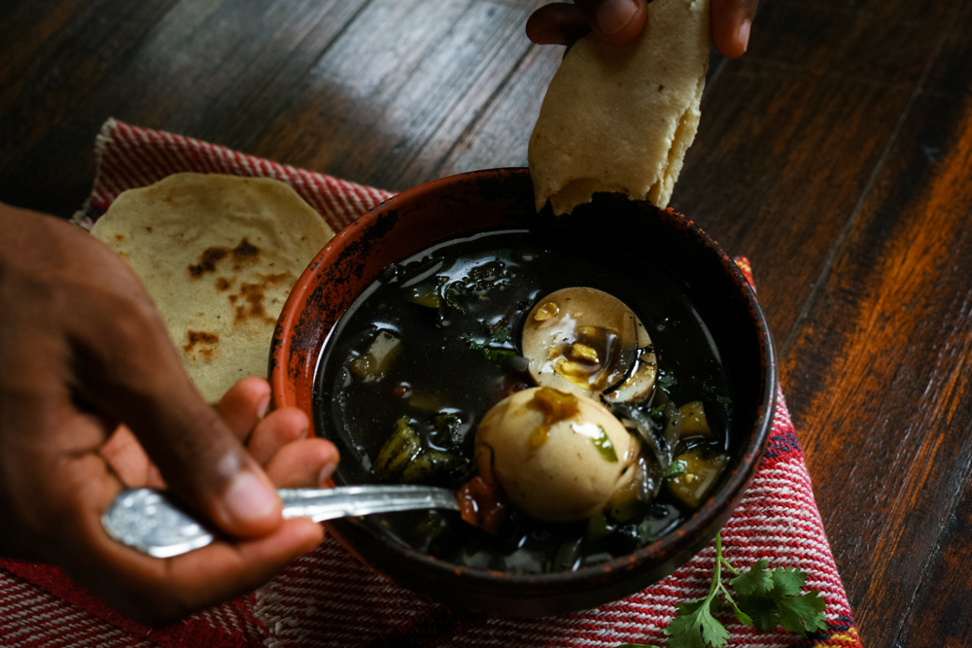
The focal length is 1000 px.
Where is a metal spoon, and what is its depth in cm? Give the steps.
Location: (189, 534)
Endpoints: (104, 526), (454, 494)
Apparent size = √((454 - 104)² + (526 - 494)²) = 351 px
Physical size ≈ 9.9 cm
Depth = focal length · physical size / apparent size = 1000 · 9.9 / 351 = 28.2 cm
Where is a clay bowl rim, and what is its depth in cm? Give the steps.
Location: (510, 580)
Endpoints: (285, 308), (740, 498)
Apparent size = √((740 - 285)² + (498 - 308)²) = 493 px
Physical size ≈ 16.5 cm
Depth = focal length · physical size / apparent size = 1000 · 16.5 / 493 = 33.5 cm
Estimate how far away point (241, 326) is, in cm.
46.3
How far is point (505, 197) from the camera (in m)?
0.419
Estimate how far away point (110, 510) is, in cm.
27.7
